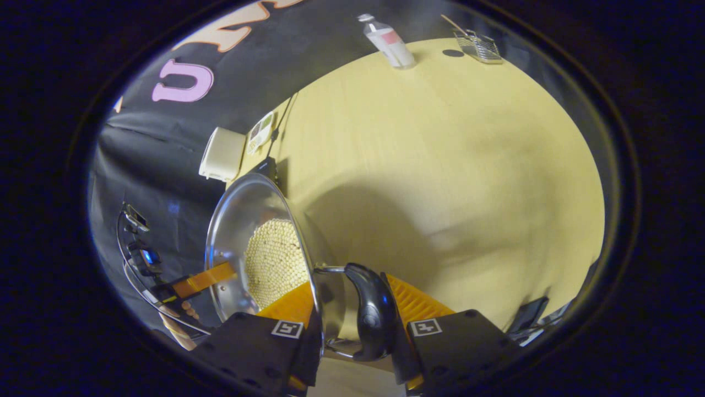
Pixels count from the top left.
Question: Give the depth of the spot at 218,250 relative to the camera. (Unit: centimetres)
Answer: Around 23.4 cm.

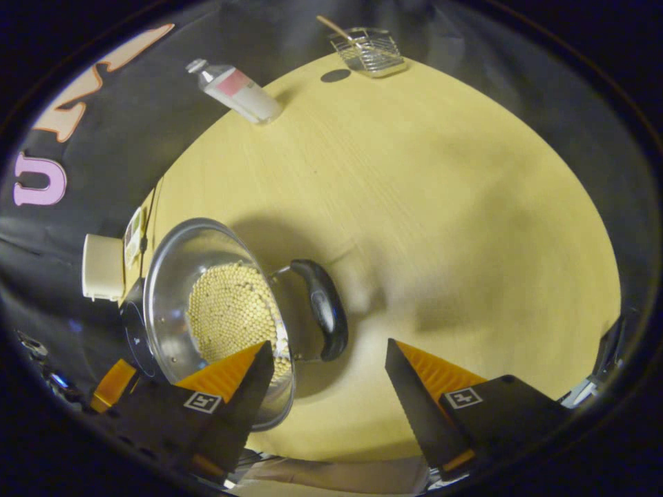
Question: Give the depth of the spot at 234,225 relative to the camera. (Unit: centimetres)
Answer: Around 28.4 cm.

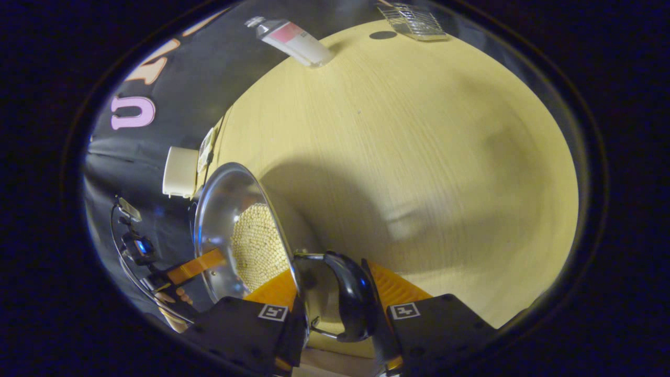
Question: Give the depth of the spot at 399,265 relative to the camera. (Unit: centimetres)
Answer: Around 14.4 cm.

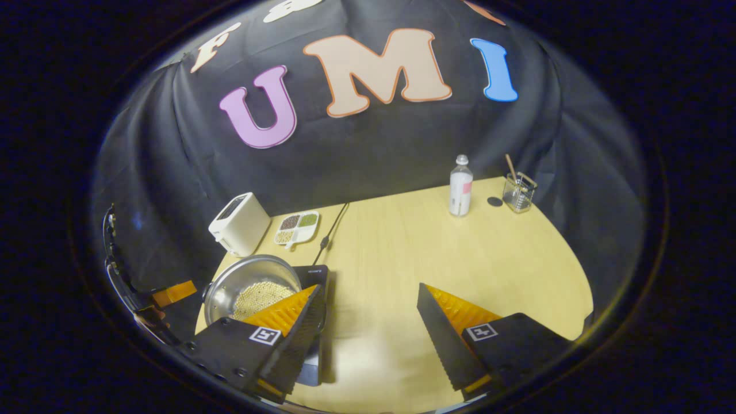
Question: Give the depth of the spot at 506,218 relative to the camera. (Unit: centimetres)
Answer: Around 43.1 cm.

